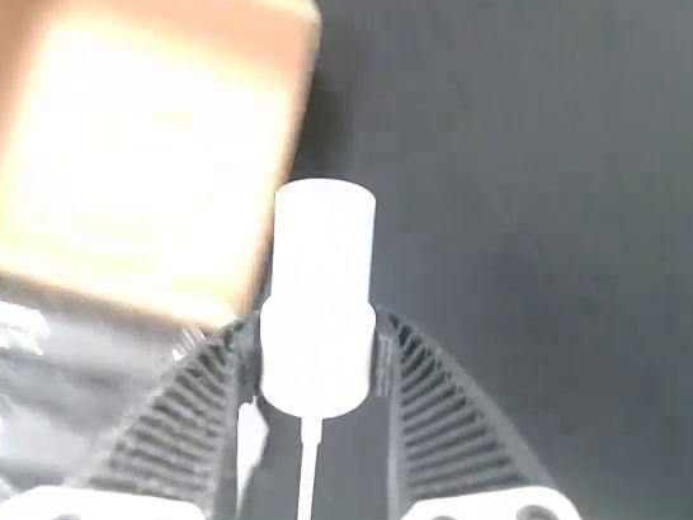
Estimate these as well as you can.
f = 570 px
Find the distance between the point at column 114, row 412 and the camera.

10.1 in

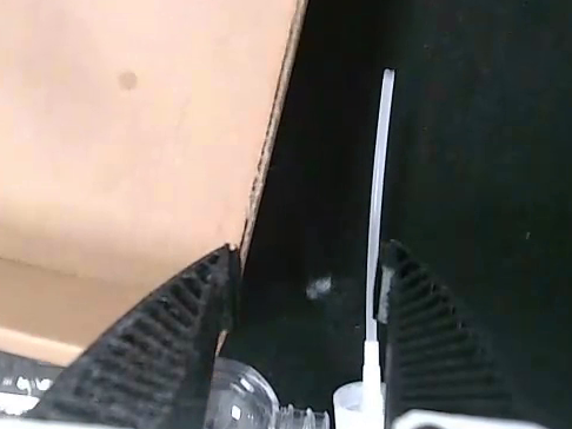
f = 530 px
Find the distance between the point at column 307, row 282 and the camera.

7.0 in

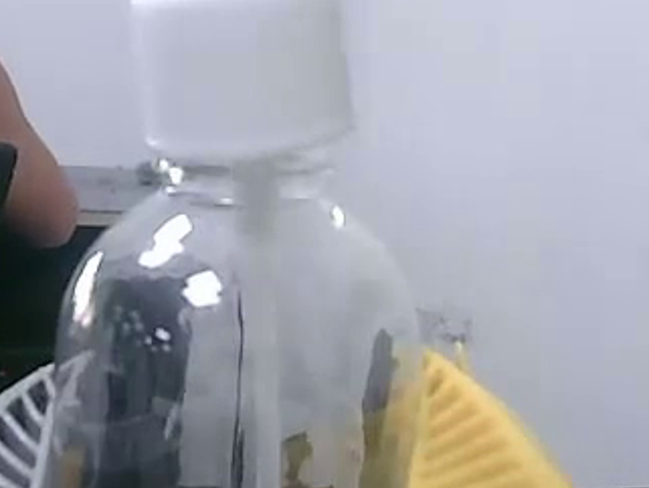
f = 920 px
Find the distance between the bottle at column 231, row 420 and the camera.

3.9 in

